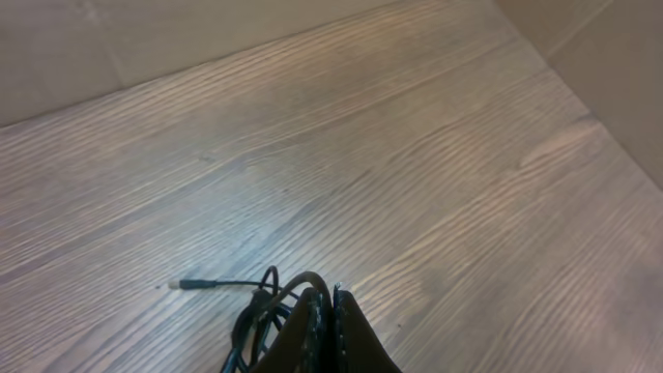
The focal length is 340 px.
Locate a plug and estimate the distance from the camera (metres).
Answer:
(192, 282), 0.375 metres

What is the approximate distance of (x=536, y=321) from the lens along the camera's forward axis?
1.527 feet

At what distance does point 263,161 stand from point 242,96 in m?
0.105

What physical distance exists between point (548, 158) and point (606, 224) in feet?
0.474

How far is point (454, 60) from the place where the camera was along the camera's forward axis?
2.042ft

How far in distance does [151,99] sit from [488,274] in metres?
0.519

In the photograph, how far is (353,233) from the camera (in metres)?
0.446

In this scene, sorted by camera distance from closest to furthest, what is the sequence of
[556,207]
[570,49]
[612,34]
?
[556,207], [612,34], [570,49]

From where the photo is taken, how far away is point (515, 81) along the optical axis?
0.646m

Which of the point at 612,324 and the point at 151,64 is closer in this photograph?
the point at 151,64

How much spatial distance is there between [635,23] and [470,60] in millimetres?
260

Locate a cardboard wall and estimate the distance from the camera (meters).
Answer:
[207, 41], 0.458 meters

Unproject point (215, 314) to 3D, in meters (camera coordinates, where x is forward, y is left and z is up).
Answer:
(0.370, 0.128, -0.140)

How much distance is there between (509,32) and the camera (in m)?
0.699

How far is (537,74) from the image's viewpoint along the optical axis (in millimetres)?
671

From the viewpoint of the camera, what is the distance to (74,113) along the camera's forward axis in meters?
0.411

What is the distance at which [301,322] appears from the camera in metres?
0.072

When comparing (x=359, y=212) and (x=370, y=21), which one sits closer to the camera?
(x=359, y=212)

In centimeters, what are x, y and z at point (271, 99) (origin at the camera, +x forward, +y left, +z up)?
(49.0, 8.8, 12.7)
